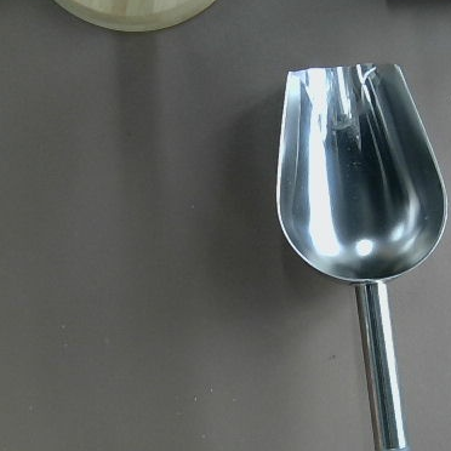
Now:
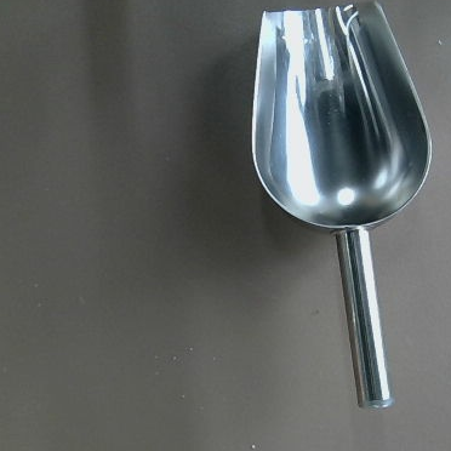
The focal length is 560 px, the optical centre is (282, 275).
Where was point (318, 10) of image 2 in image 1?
[339, 68]
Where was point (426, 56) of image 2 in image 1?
[441, 113]
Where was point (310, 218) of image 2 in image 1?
[331, 270]
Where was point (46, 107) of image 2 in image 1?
[78, 154]
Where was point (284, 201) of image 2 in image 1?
[305, 253]
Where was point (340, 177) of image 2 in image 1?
[358, 228]
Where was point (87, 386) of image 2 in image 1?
[110, 424]
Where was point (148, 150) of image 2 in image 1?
[174, 198]
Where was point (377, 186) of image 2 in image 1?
[395, 238]
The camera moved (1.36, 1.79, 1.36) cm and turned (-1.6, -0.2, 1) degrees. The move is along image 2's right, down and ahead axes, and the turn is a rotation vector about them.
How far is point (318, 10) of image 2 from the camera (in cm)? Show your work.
In image 1: (339, 68)
Lens distortion: small
With the camera's turn undone = (339, 68) rotated by (1.6, 0.2, -1) degrees = (338, 49)
Shift in y = 49 - 10 = 39 px
Pixels from centre = 49 - 275 = -226 px
Depth = (focal length * move down - pixels from centre * move ahead) / shift = (560 * 1.79 - (-226) * 1.36) / 39 = (1002.4 - (-307.36)) / 39 = 1309.76 / 39 = 33.6 cm
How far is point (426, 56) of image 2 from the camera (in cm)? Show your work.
In image 1: (441, 113)
Lens distortion: small
With the camera's turn undone = (441, 113) rotated by (1.6, 0.2, -1) degrees = (441, 93)
Shift in y = 93 - 56 = 37 px
Pixels from centre = 93 - 275 = -182 px
Depth = (focal length * move down - pixels from centre * move ahead) / shift = (560 * 1.79 - (-182) * 1.36) / 37 = (1002.4 - (-247.52)) / 37 = 1249.92 / 37 = 33.8 cm
